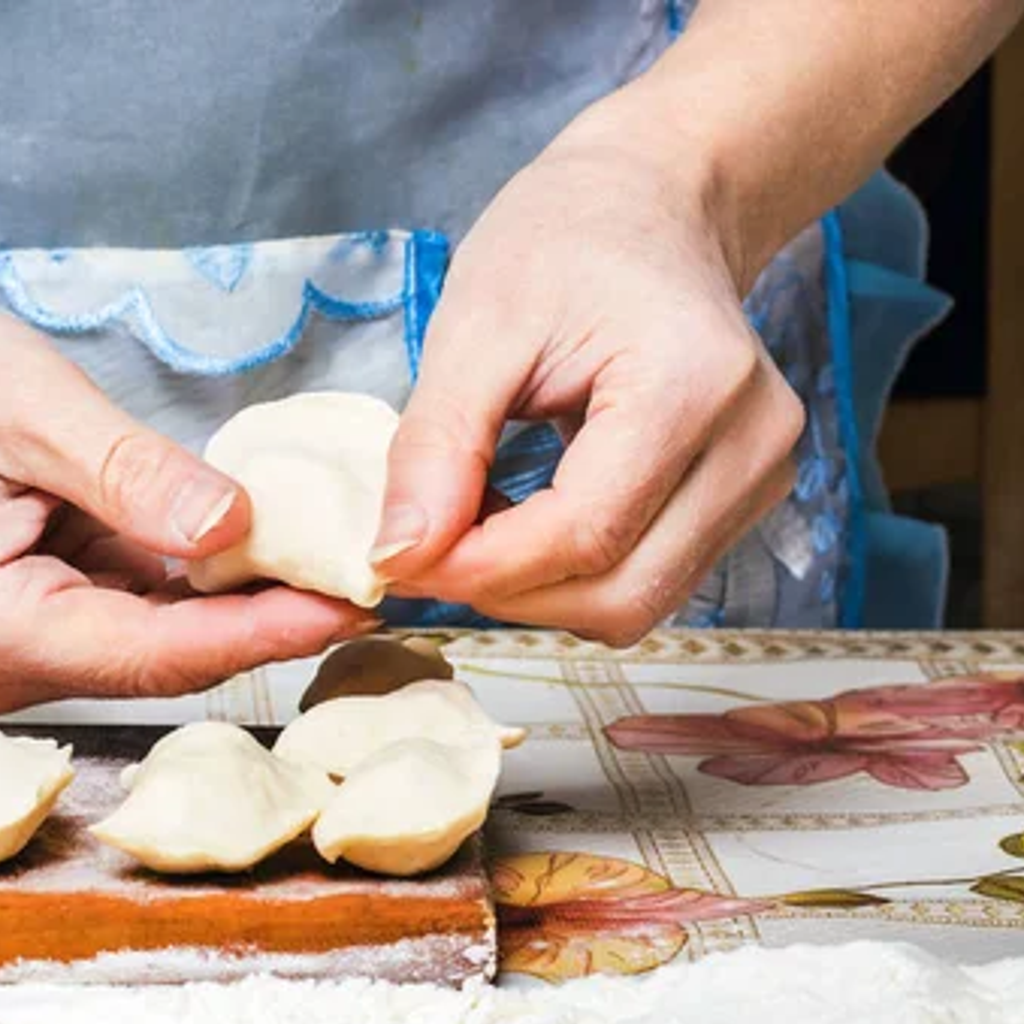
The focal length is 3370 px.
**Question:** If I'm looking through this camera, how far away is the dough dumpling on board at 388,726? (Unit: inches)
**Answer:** About 29.8 inches.

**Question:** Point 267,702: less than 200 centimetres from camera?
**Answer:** Yes.

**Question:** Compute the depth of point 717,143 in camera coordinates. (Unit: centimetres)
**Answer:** About 83.3 centimetres.

